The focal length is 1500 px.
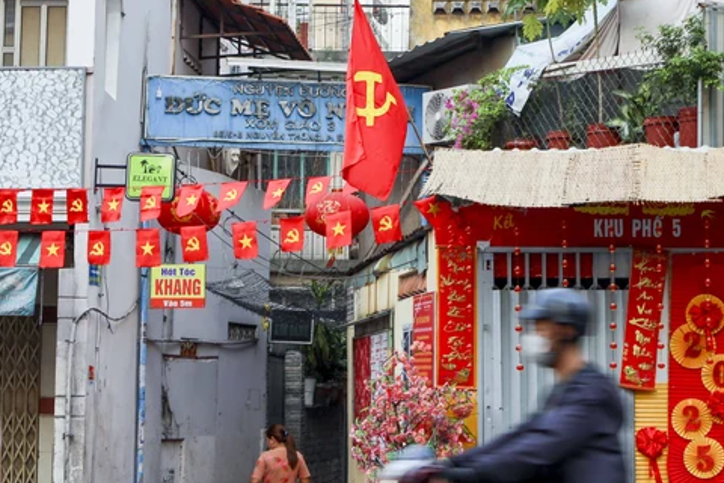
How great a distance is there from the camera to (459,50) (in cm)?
1802

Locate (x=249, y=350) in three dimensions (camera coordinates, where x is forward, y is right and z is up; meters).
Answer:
(20.01, -1.48, -1.44)

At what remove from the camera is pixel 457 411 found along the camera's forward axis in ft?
37.0

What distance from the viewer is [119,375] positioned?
50.2 feet

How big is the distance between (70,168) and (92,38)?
4.07ft

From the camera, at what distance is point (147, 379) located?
641 inches

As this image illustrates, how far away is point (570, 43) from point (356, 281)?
4574 millimetres

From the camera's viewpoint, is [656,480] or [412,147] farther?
[412,147]

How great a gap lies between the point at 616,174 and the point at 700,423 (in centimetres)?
208

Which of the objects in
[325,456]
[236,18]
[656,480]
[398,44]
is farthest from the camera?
[398,44]

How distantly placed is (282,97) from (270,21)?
3907 millimetres

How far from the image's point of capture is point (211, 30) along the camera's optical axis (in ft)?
65.2

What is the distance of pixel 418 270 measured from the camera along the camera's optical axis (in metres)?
13.4

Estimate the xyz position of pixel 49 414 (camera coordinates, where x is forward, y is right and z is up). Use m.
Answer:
(14.88, -3.04, -1.68)

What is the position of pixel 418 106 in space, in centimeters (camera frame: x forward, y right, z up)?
(1608, 61, 144)

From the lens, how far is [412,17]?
69.8 ft

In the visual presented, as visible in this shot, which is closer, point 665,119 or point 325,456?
point 665,119

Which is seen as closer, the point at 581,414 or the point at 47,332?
the point at 581,414

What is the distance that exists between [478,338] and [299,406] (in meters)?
11.2

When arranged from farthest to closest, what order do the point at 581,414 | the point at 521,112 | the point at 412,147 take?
the point at 412,147 > the point at 521,112 > the point at 581,414

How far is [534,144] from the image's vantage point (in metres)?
13.5

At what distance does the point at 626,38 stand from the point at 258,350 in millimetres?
8224

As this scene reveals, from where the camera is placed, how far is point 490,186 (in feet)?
35.4
